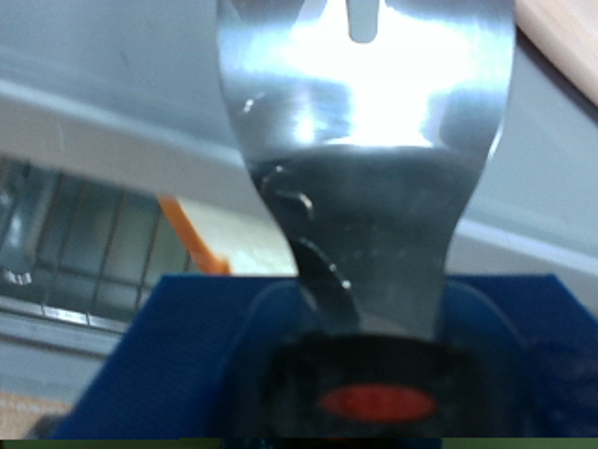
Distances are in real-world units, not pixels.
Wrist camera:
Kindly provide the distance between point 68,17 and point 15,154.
4.3 cm
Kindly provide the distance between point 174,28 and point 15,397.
20.8 cm
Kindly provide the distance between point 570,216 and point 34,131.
18.3 cm
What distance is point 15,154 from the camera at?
17.0 cm
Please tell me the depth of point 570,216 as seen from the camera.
21.2 cm
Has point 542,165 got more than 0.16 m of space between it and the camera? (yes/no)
yes
